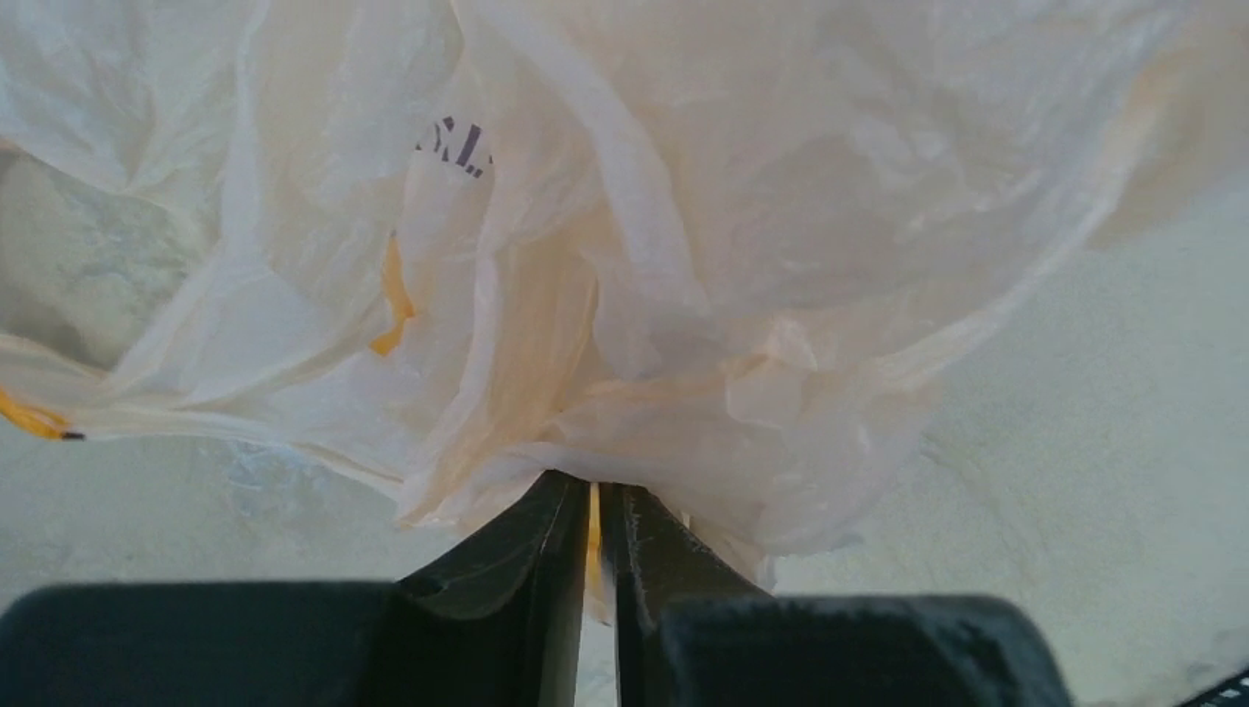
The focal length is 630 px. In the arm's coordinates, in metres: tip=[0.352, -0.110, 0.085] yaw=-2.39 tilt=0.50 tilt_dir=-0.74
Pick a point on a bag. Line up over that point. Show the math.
Bag: pixel (613, 242)
Spot straight below the gripper: (618, 360)
Offset right in the picture: about 0.001 m
Offset up in the picture: about 0.045 m
Picture right, in the arm's axes = (cos(yaw), sin(yaw)) = (cos(-2.39), sin(-2.39)) = (-0.731, -0.683)
Picture up, in the arm's axes = (-sin(yaw), cos(yaw)) = (0.683, -0.731)
Move = offset right * picture right + offset up * picture up = 0.001 * (-0.731, -0.683) + 0.045 * (0.683, -0.731) = (0.030, -0.034) m
Target = tip + move = (0.352, -0.110) + (0.030, -0.034) = (0.382, -0.144) m
Length of the move = sqrt(0.030^2 + (-0.034)^2) = 0.045 m
Lined up already (within 0.02 m)? 0.045 >= 0.02, so no
